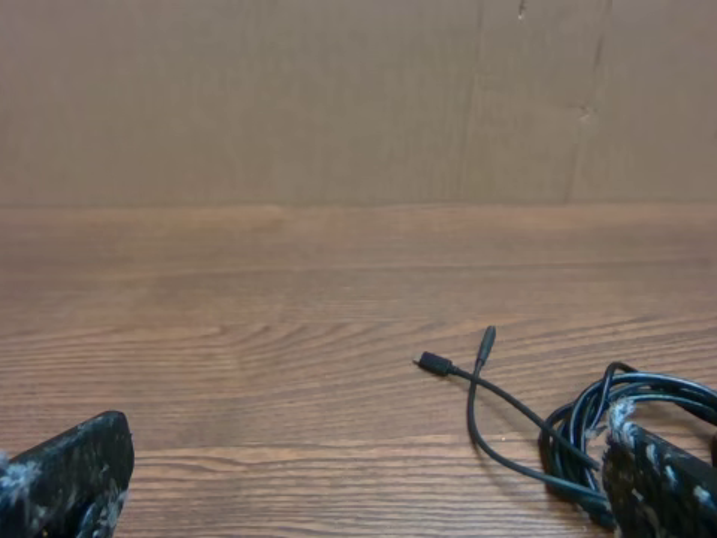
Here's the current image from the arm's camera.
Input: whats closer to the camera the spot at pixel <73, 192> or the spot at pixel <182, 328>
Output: the spot at pixel <182, 328>
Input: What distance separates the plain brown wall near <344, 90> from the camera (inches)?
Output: 21.7 inches
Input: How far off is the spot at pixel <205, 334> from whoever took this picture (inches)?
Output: 15.4 inches
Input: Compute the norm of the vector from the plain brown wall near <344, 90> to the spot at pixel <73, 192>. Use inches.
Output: 13.7 inches
